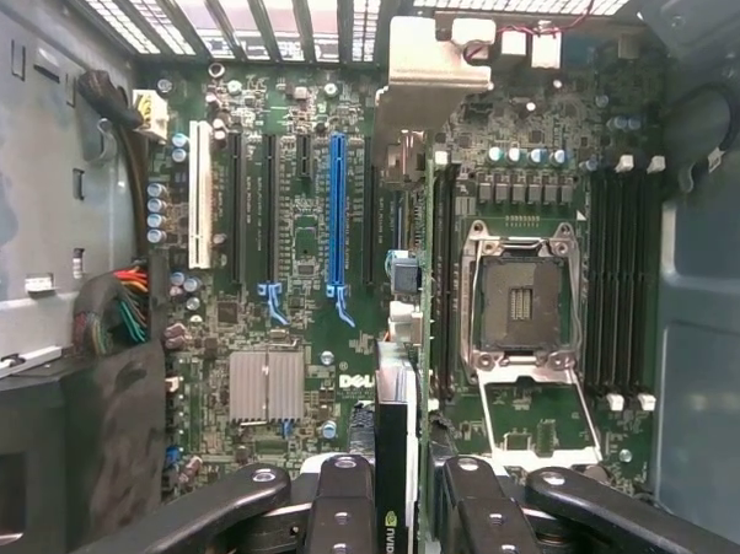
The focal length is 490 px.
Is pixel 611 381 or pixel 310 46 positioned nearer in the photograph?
pixel 310 46

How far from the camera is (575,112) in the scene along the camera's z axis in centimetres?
30.2

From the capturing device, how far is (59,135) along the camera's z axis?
218 millimetres

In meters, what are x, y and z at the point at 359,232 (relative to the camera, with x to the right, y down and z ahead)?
(-0.006, -0.027, 0.297)

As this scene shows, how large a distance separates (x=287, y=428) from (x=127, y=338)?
107 millimetres

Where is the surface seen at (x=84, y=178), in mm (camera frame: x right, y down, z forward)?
(-142, -49, 239)

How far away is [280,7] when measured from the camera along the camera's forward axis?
227 mm

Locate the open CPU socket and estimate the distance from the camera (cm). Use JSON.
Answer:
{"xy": [523, 300], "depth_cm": 30.5}

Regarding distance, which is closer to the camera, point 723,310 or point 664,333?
point 723,310

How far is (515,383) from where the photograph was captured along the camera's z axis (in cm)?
30.8

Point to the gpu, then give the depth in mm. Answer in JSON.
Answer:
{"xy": [396, 442], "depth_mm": 125}

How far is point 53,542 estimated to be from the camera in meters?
0.182

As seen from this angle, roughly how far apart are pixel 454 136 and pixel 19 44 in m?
0.220

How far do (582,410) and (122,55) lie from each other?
1.151 feet

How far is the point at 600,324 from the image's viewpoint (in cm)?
30.8

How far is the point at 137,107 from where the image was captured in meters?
0.262

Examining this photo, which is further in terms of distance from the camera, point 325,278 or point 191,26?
point 325,278

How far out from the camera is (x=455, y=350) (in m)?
0.303

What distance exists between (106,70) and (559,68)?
0.261 metres
